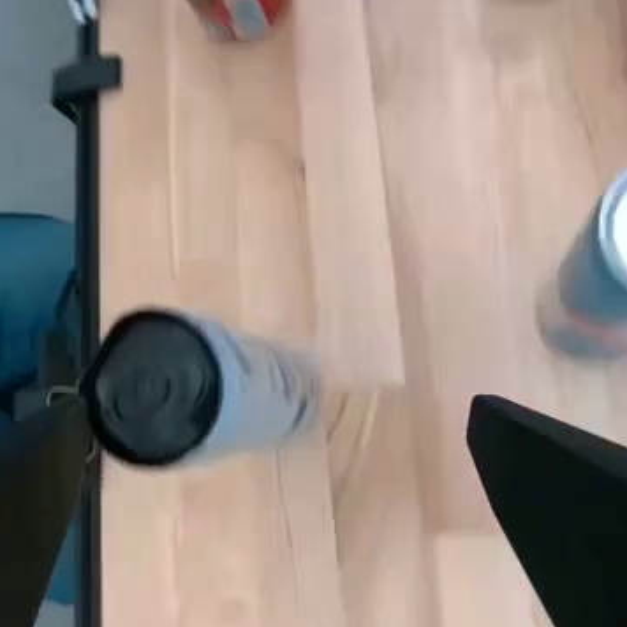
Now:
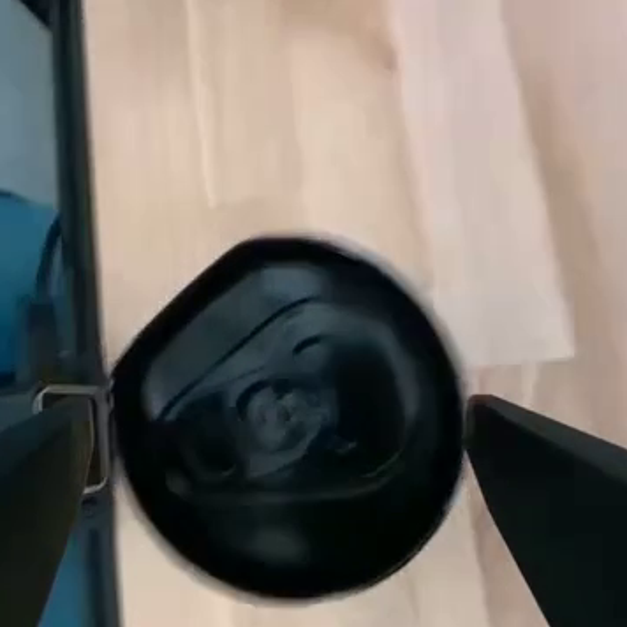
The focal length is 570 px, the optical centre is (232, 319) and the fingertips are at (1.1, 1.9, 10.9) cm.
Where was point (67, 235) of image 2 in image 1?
[80, 280]
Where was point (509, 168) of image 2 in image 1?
[372, 248]
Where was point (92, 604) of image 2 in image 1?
[83, 539]
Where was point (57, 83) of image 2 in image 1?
[79, 172]
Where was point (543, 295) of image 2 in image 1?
[387, 339]
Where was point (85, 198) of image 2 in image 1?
[93, 255]
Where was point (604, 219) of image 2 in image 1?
[430, 289]
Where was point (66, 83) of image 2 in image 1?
[84, 175]
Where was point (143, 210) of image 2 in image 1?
[131, 266]
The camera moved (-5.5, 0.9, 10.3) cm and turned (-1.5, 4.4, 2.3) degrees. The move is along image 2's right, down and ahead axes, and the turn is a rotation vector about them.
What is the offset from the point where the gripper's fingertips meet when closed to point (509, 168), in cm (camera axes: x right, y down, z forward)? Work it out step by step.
Match in image 1: (372, 248)
Lens distortion: small
Without the rotation = (372, 248) rotated by (1.5, -4.4, -2.3) degrees = (324, 229)
Shift in x = 324 - 509 = -185 px
Pixels from centre = 324 - 232 = 92 px
Depth = (focal length · move right - pixels from centre · move ahead) / shift = (570 · (-5.5) - 92 · 10.3) / (-185) = (-3135 - 947.6) / (-185) = -4082.6 / (-185) = 22.1 cm
Right of the camera = (x - centre x) · depth / focal length = (509 - 232) · 22.1 / 570 = 10.7 cm
Down from the camera = (y - centre y) · depth / focal length = (168 - 319) · 22.1 / 570 = -5.9 cm
Offset = (right, down, depth) - fingertips = (10.7, -5.9, 22.1) - (1.1, 1.9, 10.9) = (9.6, -7.8, 11.2) cm
Between the fingers? no
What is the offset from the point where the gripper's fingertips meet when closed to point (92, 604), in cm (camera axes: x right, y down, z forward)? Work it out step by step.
Match in image 1: (83, 539)
Lens distortion: small
Without the rotation = (83, 539) rotated by (1.5, -4.4, -2.3) degrees = (46, 534)
Shift in y = 534 - 604 = -70 px
Pixels from centre = 534 - 319 = 215 px
Depth = (focal length · move down - pixels from centre · move ahead) / shift = (570 · 0.9 - 215 · 10.3) / (-70) = (513 - 2214.5) / (-70) = -1701.5 / (-70) = 24.3 cm
Right of the camera ≈ -6.0 cm
Down from the camera ≈ 12.3 cm
Offset = (right, down, depth) - fingertips = (-6.0, 12.3, 24.3) - (1.1, 1.9, 10.9) = (-7.1, 10.4, 13.4) cm
Between the fingers? no
